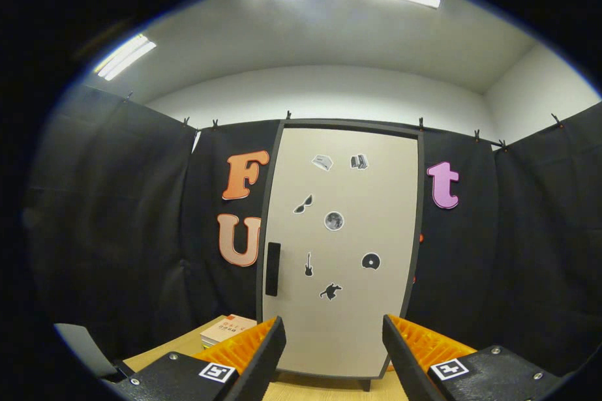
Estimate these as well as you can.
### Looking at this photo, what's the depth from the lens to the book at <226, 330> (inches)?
26.1 inches

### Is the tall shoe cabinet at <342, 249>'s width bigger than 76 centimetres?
no

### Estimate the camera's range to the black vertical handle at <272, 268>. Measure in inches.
15.4 inches

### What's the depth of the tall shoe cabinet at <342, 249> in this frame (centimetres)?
38.7 centimetres

